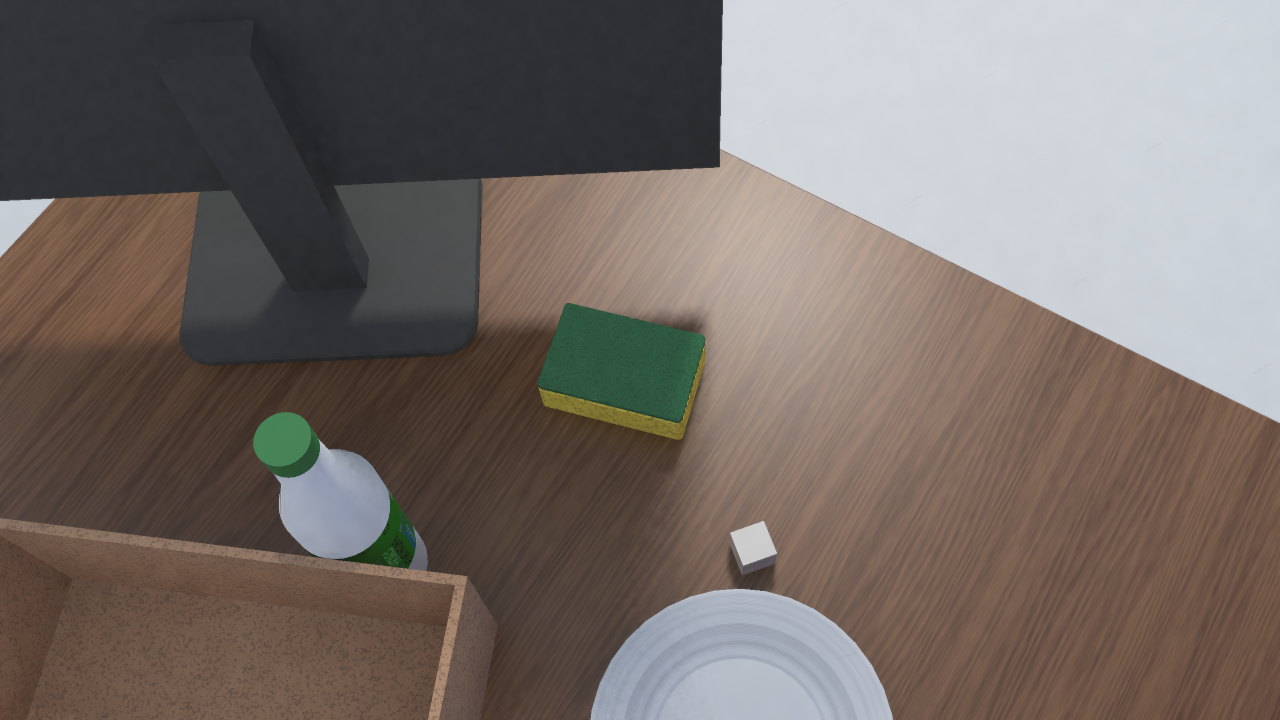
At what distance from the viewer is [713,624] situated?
2.710 ft

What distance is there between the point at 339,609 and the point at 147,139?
1.074 feet

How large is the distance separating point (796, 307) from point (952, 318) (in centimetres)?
11.2

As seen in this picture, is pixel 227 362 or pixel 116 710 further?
pixel 227 362

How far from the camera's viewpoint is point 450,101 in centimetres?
78.9

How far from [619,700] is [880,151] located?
112.5cm

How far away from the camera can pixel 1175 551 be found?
0.847 metres

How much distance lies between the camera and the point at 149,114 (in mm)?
793

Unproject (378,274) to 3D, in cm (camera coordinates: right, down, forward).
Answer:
(-19.5, -6.4, 95.2)

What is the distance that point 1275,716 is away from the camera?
2.625ft

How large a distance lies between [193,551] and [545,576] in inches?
8.99

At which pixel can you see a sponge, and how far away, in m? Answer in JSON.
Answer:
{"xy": [622, 370], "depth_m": 0.879}

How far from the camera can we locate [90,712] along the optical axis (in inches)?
32.75

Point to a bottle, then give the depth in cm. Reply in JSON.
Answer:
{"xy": [335, 499], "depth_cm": 70.8}

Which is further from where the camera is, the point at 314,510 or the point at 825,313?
the point at 825,313

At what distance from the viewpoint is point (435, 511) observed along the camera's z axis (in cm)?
88.2

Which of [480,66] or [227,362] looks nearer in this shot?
[480,66]

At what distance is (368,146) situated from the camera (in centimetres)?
83.0

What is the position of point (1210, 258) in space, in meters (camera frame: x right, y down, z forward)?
(0.740, -0.132, 1.661)
